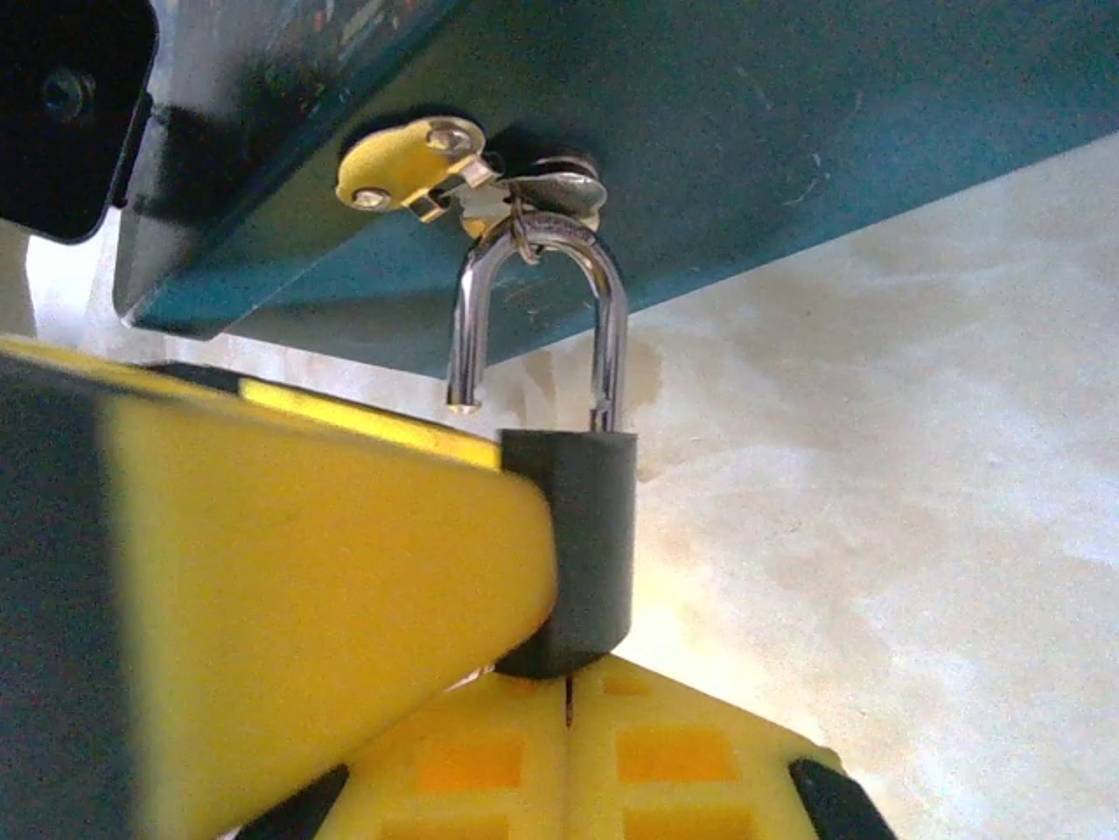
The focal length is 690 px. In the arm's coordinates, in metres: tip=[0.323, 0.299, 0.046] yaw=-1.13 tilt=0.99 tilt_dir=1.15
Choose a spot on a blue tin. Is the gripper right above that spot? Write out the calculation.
Blue tin: at (787, 121)
Where the gripper would land: (704, 667)
Offset right in the image ≈ 0.040 m
Offset up in the image ≈ 0.065 m
Image right, in the arm's axes = (cos(yaw), sin(yaw)) = (cos(-1.13), sin(-1.13)) = (0.427, -0.904)
Image up, in the arm's axes = (-sin(yaw), cos(yaw)) = (0.904, 0.427)
Move = offset right · image right + offset up · image up = 0.040 · (0.427, -0.904) + 0.065 · (0.904, 0.427) = (0.076, -0.008) m
New position = tip + move = (0.323, 0.299) + (0.076, -0.008) = (0.399, 0.291) m
Distance to move = √(0.076² + (-0.008)²) = 0.076 m
Lined up (within 0.02 m)? 0.076 ≥ 0.02, so no
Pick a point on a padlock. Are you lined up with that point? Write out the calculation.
Padlock: at (590, 534)
Where the gripper would land: (704, 667)
Offset right in the image ≈ 0.015 m (measured in the arm's xy plane; from this camera angle, the point appears left of the landing spot)
Offset up in the image ≈ 0.018 m
Image right, in the arm's axes = (cos(yaw), sin(yaw)) = (cos(-1.13), sin(-1.13)) = (0.427, -0.904)
Image up, in the arm's axes = (-sin(yaw), cos(yaw)) = (0.904, 0.427)
Move = offset right · image right + offset up · image up = 0.015 · (0.427, -0.904) + 0.018 · (0.904, 0.427) = (0.023, -0.006) m
New position = tip + move = (0.323, 0.299) + (0.023, -0.006) = (0.346, 0.293) m
Distance to move = √(0.023² + (-0.006)²) = 0.024 m
Lined up (within 0.02 m)? 0.024 ≥ 0.02, so no
